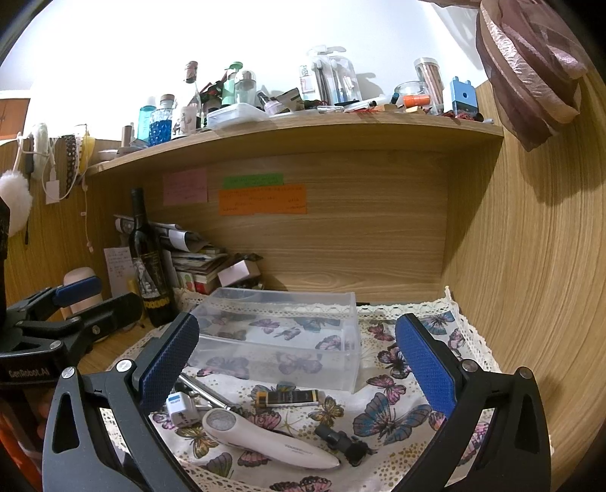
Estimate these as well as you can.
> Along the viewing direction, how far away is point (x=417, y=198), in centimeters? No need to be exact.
I'd estimate 44 centimeters.
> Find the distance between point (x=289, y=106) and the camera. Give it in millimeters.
The depth is 246 millimeters.
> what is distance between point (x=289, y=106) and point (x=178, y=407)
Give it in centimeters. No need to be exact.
The distance is about 38 centimeters.
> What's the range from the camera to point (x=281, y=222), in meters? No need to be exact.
Roughly 0.51 meters from the viewpoint.
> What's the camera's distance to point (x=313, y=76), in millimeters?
The camera is 378 millimeters from point (x=313, y=76).
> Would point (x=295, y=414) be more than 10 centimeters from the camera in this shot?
Yes.
